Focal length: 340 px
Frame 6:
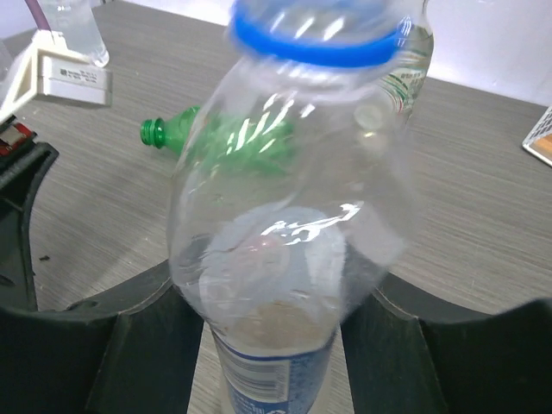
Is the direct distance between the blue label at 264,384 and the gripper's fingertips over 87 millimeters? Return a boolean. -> false
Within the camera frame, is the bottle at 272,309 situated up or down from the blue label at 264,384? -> up
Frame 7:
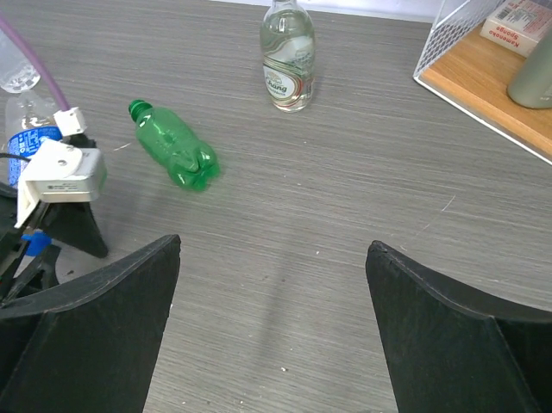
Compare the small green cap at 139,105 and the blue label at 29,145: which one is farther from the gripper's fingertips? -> the small green cap
